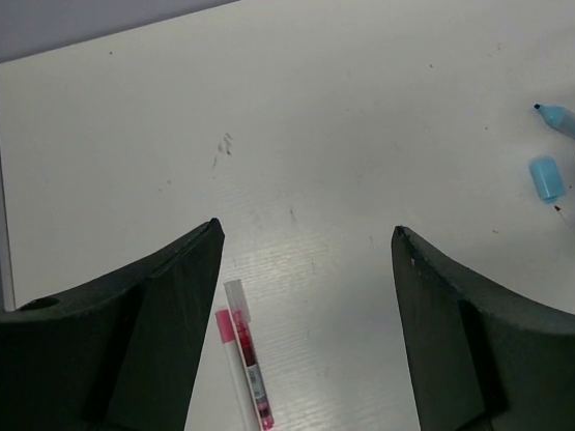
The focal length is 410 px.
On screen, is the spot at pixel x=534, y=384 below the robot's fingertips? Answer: Yep.
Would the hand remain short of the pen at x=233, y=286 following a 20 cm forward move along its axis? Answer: Nope.
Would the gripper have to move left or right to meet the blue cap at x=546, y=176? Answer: right
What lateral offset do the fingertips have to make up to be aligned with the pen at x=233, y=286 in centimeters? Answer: left: 8.5
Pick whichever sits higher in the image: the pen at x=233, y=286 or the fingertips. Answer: The fingertips.
